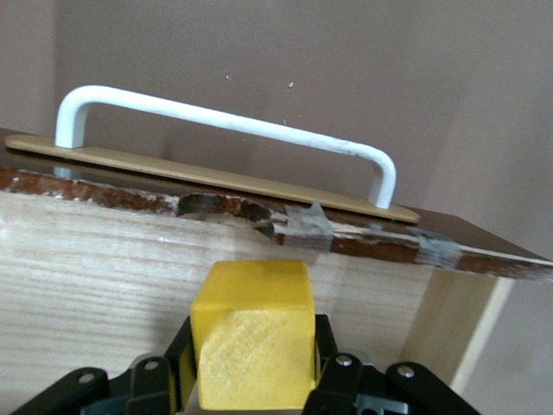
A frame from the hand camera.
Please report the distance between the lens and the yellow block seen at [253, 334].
0.134 meters

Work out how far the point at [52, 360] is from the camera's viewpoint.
0.219 meters

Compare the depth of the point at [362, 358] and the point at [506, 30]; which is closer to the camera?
the point at [362, 358]

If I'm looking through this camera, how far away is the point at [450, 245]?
0.148 meters

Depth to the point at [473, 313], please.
0.193 meters

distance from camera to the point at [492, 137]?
0.333 meters

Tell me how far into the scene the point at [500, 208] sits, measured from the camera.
0.364 meters

